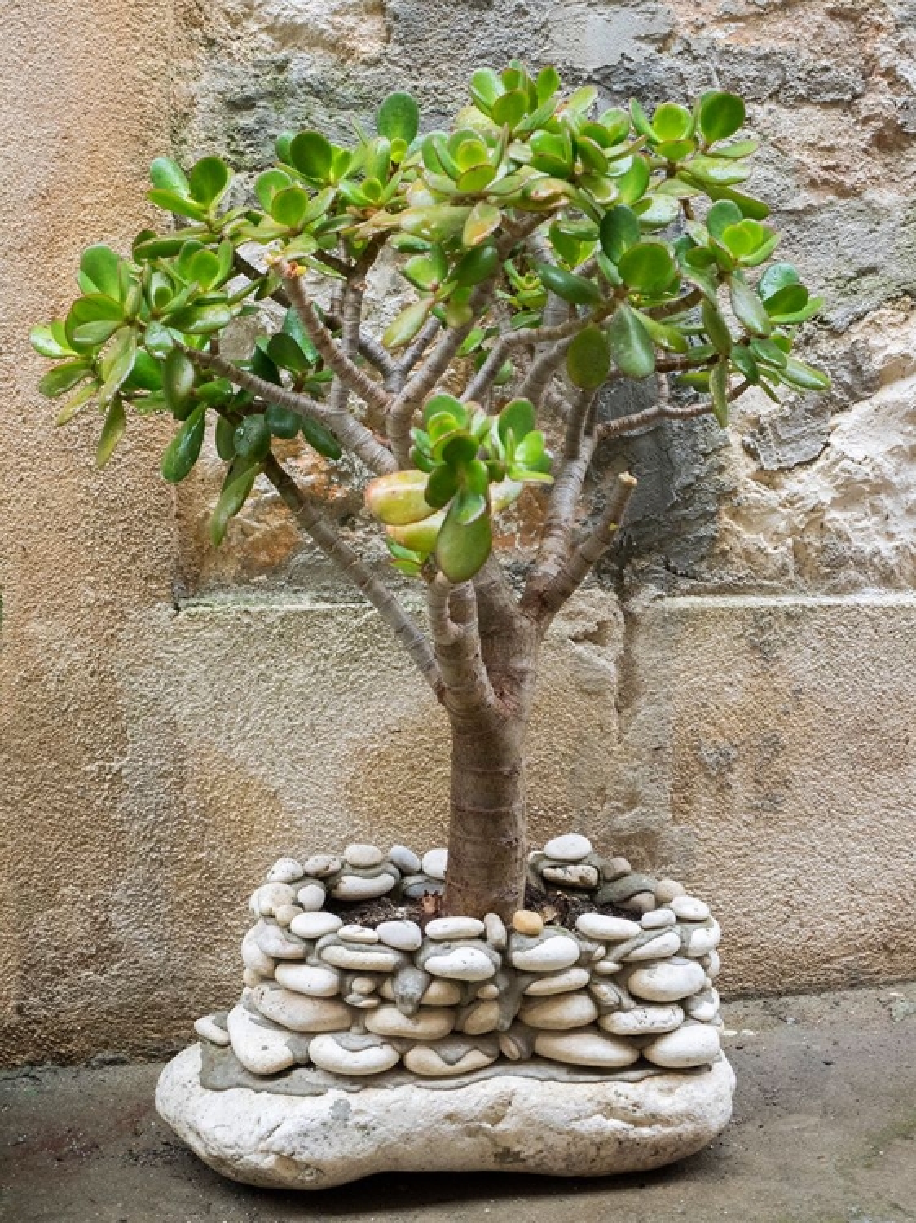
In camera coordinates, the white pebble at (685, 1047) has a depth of 1.4 meters.
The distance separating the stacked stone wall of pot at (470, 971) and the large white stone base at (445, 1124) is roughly 0.1 meters.
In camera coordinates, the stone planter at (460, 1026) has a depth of 1.4 meters.
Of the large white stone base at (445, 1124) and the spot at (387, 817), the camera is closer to the large white stone base at (445, 1124).
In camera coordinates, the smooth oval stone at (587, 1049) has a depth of 1.4 meters.
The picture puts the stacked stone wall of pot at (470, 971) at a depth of 1.4 meters.
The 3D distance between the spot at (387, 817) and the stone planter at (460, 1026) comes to 0.3 meters.
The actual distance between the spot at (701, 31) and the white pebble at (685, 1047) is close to 0.9 meters.
